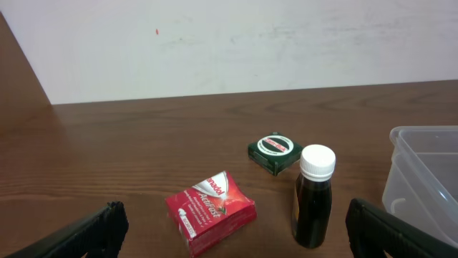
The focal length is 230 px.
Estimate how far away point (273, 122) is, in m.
0.48
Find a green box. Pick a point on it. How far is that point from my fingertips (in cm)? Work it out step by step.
Where the fingertips would meet: at (228, 211), depth ≈ 9.5 cm
Green box: at (274, 151), depth ≈ 35.7 cm
Ahead = object depth − fingertip depth = 35.7 − 9.5 = 26.2 cm
Right of the fingertips ≈ 6.8 cm
Down from the fingertips ≈ 0.0 cm
Total distance = √(ahead² + right² + down²) = √(26.2² + 6.8² + 0.0²) = 27.1 cm
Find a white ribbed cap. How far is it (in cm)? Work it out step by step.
Position in the image: (317, 156)
Edges: (317, 145), (317, 181)
Size in pixels = 181 − 145 = 36 px
Actual size ≈ 3.4 cm
Distance from the camera = focal length × actual size ÷ size in pixels = 230 × 3.4 ÷ 36 = 21.7 cm
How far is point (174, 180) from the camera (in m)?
0.36
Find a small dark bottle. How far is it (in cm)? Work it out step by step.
Position in the image: (312, 203)
Edges: (294, 194), (331, 198)
Size in pixels = √((331 − 294)² + (198 − 194)²) = 37 px
Actual size ≈ 3.4 cm
Distance from the camera = focal length × actual size ÷ size in pixels = 230 × 3.4 ÷ 37 = 21.1 cm
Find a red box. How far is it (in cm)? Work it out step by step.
Position in the image: (210, 208)
Edges: (179, 228), (243, 194)
Size in pixels = √((243 − 179)² + (228 − 194)²) = 72 px
Actual size ≈ 8.1 cm
Distance from the camera = focal length × actual size ÷ size in pixels = 230 × 8.1 ÷ 72 = 25.9 cm
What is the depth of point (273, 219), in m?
0.28
